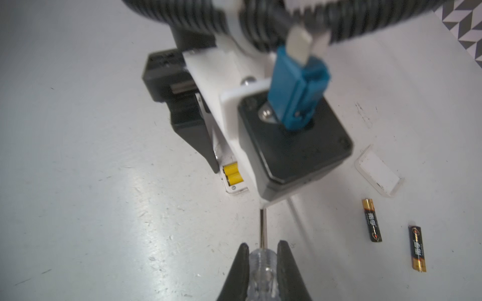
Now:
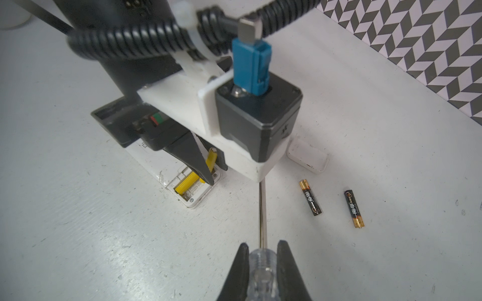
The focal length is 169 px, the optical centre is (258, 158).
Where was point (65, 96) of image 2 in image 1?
[142, 38]
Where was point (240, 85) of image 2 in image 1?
moved
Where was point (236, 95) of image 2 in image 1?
moved
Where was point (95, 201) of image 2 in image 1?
[157, 154]
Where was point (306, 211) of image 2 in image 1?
[364, 234]
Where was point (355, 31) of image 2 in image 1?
[460, 37]
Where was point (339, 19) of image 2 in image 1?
[444, 18]
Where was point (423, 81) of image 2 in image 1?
out of view
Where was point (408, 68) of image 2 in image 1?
out of view
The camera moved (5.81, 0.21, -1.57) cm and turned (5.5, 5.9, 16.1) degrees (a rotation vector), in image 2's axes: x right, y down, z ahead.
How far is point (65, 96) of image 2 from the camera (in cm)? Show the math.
Same point in image 1: (142, 38)
Lens distortion: small, but non-square pixels can throw off triangulation
Depth by eye ≈ 24.1 cm
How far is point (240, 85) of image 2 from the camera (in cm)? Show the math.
Same point in image 1: it moved, so can't triangulate
Depth by eye ≈ 6.8 cm
